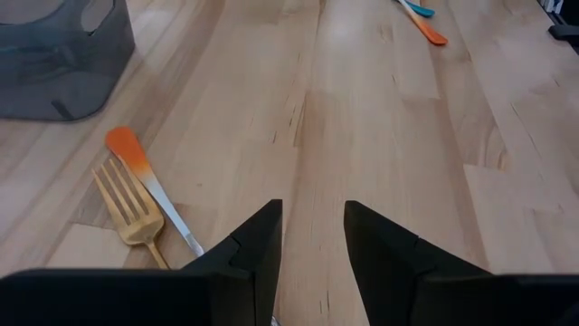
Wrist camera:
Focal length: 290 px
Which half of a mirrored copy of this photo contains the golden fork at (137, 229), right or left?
right

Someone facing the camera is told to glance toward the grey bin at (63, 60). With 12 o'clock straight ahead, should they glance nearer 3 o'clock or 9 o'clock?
3 o'clock

